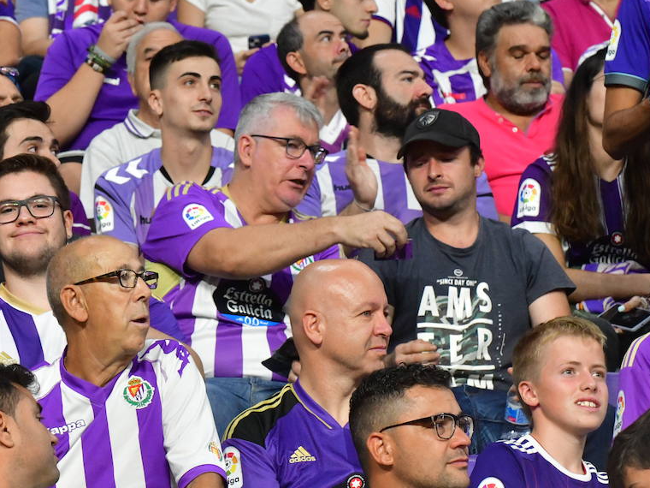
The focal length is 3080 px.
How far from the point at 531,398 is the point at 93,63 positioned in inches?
195

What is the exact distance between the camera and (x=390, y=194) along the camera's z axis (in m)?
12.9

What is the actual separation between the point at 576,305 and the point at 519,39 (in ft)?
5.44

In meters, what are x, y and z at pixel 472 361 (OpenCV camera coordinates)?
(0.52, 0.42, 10.88)

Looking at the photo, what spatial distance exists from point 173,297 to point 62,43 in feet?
12.7

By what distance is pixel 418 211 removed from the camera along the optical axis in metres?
12.8

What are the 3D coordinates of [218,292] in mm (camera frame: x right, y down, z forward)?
(-394, 179, 11383)

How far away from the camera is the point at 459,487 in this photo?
324 inches

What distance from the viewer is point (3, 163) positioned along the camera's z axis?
1089 centimetres

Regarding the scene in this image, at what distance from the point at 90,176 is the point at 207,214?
2.13 metres

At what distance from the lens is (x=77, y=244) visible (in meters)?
9.47

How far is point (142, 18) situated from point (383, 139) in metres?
2.19

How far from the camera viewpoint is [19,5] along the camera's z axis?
17483mm

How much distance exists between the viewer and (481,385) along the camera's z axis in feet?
35.6

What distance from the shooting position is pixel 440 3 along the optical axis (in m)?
15.8

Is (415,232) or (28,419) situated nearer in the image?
(28,419)

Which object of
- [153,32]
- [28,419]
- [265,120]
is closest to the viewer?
[28,419]

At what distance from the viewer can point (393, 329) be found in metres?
11.1

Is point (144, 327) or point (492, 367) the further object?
point (492, 367)

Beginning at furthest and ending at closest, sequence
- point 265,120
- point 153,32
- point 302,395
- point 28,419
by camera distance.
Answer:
1. point 153,32
2. point 265,120
3. point 302,395
4. point 28,419

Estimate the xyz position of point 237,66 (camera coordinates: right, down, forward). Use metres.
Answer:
(-0.46, -0.93, 16.22)

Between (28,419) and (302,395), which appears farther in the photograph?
(302,395)

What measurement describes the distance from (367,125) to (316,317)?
3.78 m
